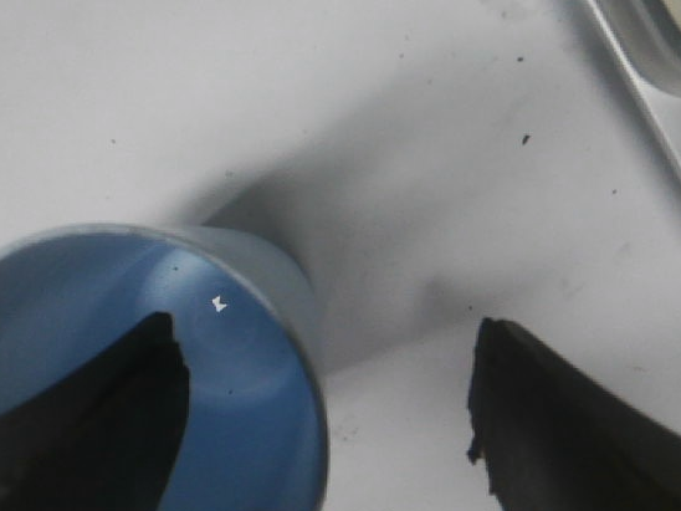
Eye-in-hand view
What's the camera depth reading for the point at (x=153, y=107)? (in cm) 17.7
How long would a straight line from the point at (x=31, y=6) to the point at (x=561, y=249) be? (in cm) 16.9
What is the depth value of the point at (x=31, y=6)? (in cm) 17.6
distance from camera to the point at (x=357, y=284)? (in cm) 18.0
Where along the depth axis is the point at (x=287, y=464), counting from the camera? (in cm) 16.8
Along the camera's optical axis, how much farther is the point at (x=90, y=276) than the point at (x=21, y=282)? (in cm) 2.3
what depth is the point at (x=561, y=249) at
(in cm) 17.4
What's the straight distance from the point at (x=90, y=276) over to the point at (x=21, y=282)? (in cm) 2.3
